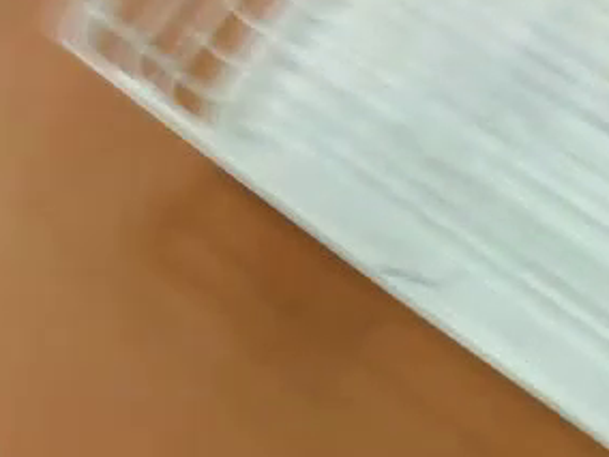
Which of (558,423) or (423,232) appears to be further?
(423,232)

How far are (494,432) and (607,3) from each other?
0.824 feet

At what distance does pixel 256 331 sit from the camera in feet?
1.464

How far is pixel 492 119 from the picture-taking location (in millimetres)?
419

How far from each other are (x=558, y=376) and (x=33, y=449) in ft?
1.133

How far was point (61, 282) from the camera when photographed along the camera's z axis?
0.509 meters

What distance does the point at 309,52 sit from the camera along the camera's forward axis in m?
0.471

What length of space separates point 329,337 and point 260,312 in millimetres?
45

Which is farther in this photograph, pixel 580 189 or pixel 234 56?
pixel 234 56

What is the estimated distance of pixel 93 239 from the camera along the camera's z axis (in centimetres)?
50.5

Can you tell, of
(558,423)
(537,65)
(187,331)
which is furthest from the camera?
(187,331)

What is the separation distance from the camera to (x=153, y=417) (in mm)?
461

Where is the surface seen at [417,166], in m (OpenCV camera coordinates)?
(0.062, -0.035, 0.428)

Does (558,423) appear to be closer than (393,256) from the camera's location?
Yes

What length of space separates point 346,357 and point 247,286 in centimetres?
7.4

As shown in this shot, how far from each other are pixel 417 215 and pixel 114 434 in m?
0.232

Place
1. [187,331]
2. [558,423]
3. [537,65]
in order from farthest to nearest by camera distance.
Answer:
[187,331] > [537,65] > [558,423]

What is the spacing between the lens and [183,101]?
49.9 centimetres

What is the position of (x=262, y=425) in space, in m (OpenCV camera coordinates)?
(-0.026, 0.111, 0.432)

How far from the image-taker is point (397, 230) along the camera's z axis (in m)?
0.424

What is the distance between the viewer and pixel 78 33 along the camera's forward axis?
552 millimetres

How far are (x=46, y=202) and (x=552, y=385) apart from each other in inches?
14.14

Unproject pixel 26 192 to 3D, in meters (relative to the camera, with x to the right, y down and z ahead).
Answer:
(-0.201, -0.029, 0.538)
